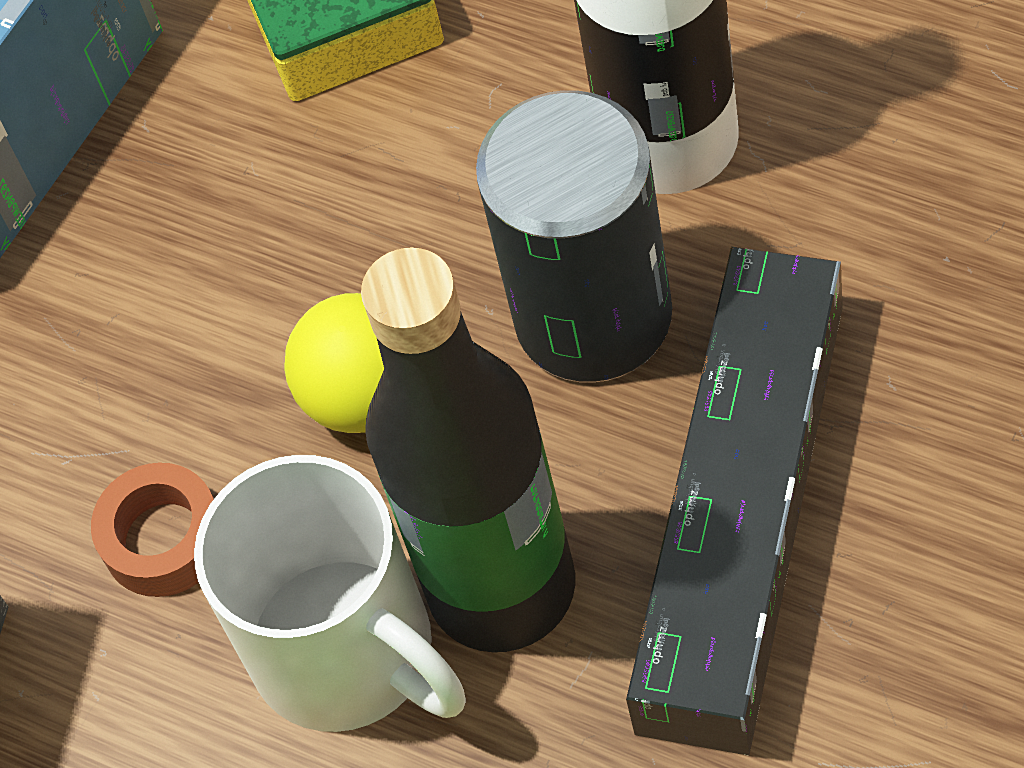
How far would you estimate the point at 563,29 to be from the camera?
119.3cm

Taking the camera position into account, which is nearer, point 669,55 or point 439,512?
point 439,512

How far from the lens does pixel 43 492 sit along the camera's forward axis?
43.85 inches

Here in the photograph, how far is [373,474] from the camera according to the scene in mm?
1098

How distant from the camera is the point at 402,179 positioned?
1165 millimetres

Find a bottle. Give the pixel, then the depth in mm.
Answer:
(462,464), 924 mm

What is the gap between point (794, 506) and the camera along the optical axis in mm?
1043

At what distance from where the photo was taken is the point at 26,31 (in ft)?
3.68

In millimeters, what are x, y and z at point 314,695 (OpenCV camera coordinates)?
(-74, 117, 1014)

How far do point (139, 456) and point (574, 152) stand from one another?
0.775ft

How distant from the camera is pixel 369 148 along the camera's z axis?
46.27 inches

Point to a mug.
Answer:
(306, 574)

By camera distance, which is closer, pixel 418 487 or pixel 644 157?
pixel 418 487

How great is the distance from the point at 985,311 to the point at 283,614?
31.0cm

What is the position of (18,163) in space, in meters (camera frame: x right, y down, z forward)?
(-0.212, -0.095, 1.155)

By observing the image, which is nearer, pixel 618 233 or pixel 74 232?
pixel 618 233

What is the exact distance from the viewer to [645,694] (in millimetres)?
996

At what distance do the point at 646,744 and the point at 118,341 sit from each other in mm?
293

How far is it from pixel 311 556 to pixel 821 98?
300 millimetres
